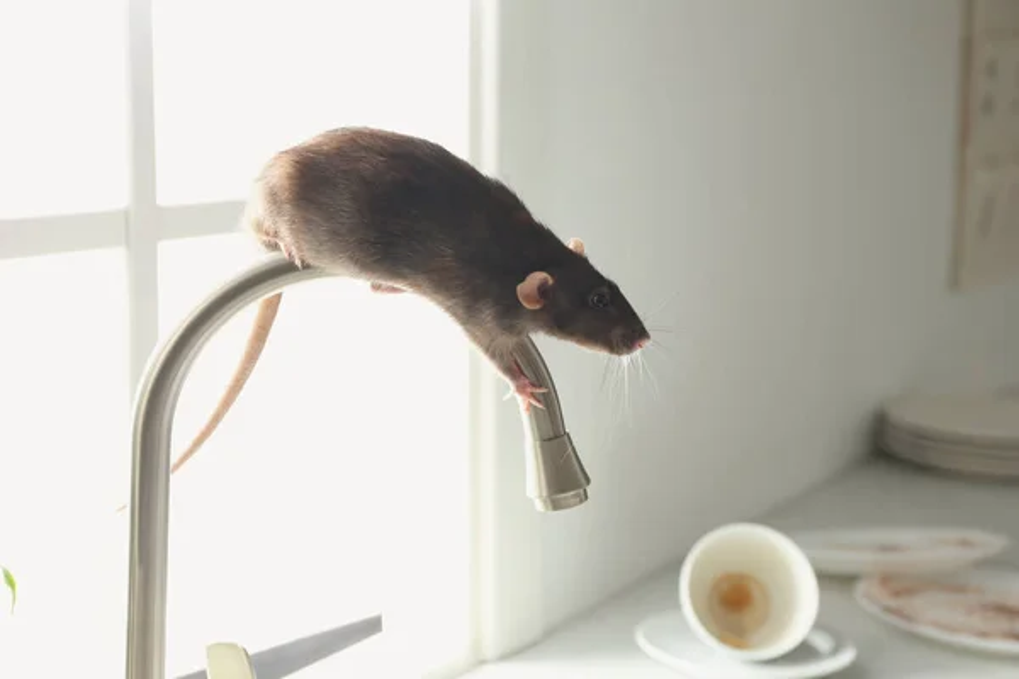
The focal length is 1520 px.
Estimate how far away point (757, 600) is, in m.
1.451
